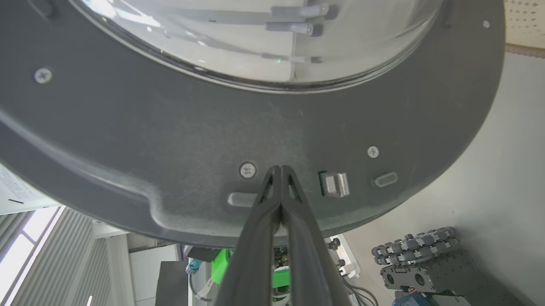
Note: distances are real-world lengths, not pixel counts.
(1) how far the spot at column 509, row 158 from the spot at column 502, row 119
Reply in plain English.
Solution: That's roughly 3.0 inches.
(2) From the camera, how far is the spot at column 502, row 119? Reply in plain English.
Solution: Its depth is about 14.8 inches.
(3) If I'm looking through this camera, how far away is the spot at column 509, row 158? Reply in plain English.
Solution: The camera is 14.1 inches from the spot at column 509, row 158.
